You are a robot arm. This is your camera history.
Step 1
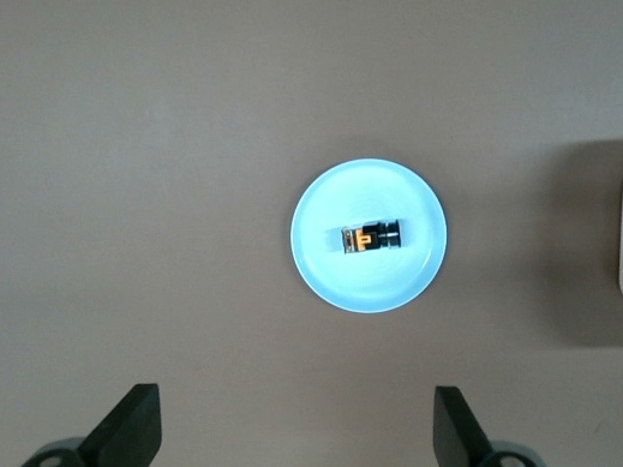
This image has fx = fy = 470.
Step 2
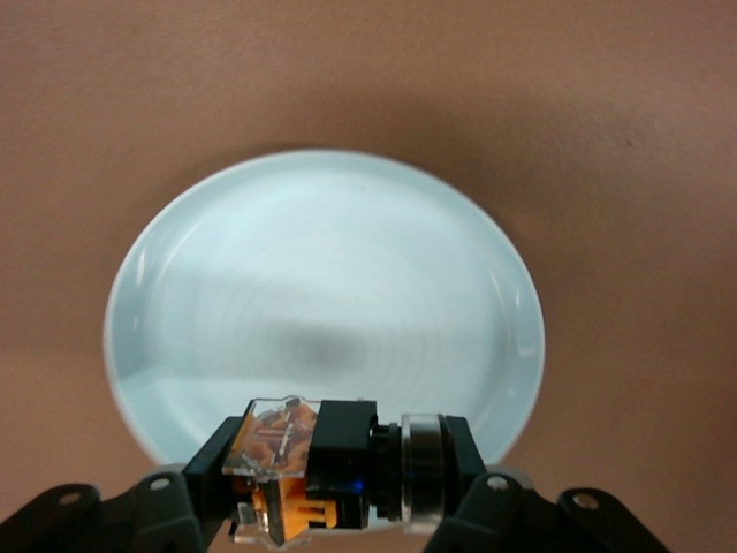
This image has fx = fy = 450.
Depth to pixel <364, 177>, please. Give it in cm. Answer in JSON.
{"answer_cm": 16.9}

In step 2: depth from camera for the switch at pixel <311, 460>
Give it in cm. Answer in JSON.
{"answer_cm": 12.3}

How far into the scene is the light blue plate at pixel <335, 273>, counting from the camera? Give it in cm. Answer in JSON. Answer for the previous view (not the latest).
{"answer_cm": 57.7}

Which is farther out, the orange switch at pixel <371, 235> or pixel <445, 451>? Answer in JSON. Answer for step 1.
{"answer": "orange switch at pixel <371, 235>"}

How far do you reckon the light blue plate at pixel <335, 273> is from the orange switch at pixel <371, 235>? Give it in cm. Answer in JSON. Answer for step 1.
{"answer_cm": 7.6}

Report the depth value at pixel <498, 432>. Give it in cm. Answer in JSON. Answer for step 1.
{"answer_cm": 59.6}

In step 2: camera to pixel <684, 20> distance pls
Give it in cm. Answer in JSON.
{"answer_cm": 16.3}

